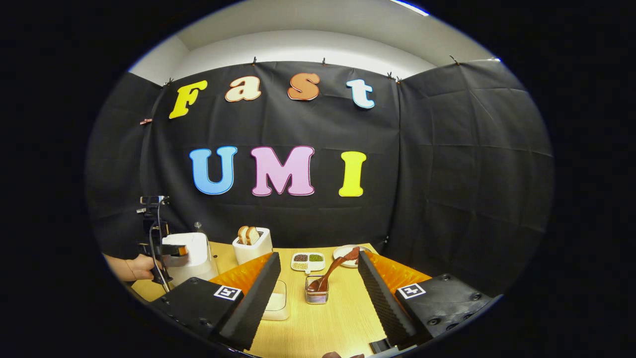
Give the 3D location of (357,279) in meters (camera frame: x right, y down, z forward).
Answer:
(0.162, 0.454, 0.525)

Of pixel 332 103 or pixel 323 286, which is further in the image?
pixel 332 103

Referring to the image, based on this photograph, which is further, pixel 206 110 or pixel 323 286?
pixel 206 110

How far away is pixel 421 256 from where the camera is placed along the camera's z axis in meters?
0.735

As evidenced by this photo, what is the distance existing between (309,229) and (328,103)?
0.892 m

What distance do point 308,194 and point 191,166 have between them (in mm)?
749

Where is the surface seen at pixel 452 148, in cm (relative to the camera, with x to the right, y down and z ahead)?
(73.6, -20.7, 62.6)

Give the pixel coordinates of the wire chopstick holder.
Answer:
(315, 295)

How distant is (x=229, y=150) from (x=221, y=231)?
57.1 cm

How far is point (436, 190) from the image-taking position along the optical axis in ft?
2.393

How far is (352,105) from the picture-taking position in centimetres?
91.0

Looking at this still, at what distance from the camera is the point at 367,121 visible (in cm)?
93.5

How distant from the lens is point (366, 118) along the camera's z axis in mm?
933

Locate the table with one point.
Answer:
(337, 318)

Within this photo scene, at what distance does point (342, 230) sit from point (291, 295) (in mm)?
586

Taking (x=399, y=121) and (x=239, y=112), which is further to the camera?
(x=399, y=121)

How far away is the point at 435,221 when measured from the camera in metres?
0.711

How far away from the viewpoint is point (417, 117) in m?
0.841

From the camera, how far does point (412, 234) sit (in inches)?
33.33
